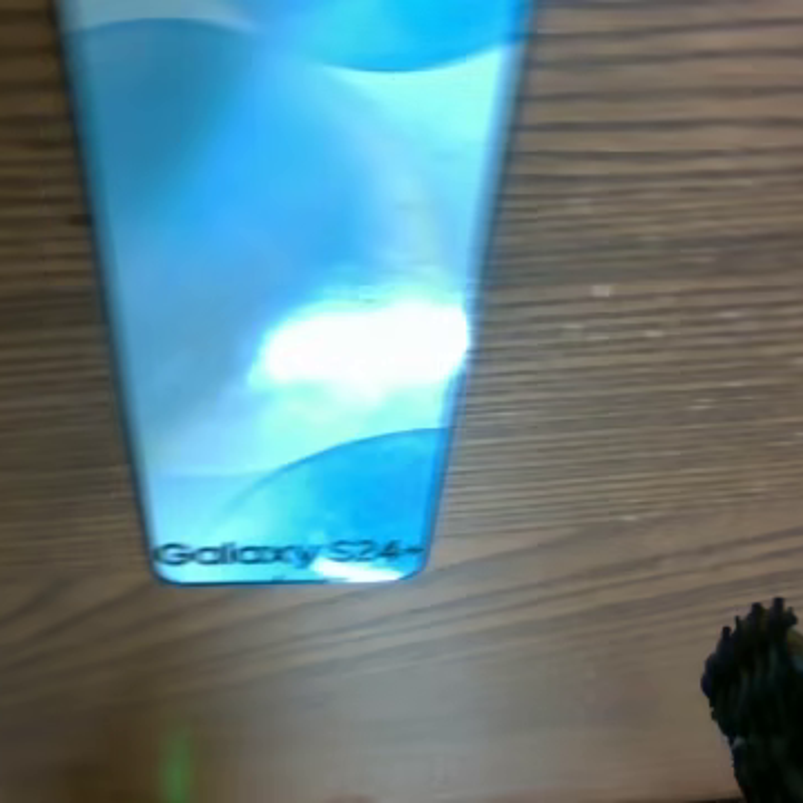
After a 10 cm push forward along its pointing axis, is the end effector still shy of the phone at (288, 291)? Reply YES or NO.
NO

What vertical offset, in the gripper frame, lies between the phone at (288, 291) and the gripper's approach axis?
2.8 cm up

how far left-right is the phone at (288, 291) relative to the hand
0.7 cm to the left

